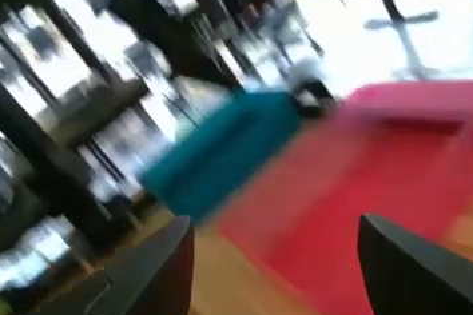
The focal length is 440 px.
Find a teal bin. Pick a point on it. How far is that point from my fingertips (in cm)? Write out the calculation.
Where the fingertips would meet: pixel (283, 233), depth: about 10.9 cm
Teal bin: pixel (219, 156), depth: about 63.8 cm
Ahead = object depth - fingertip depth = 63.8 - 10.9 = 52.9 cm
Right of the fingertips: about -4.3 cm
Down from the fingertips: about -2.3 cm
Distance = sqrt(ahead^2 + right^2 + down^2) = sqrt(52.9^2 + (-4.3)^2 + (-2.3)^2) = 53.1 cm
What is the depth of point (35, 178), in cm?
68.9
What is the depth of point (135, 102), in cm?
111.5
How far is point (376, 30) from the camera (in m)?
3.38
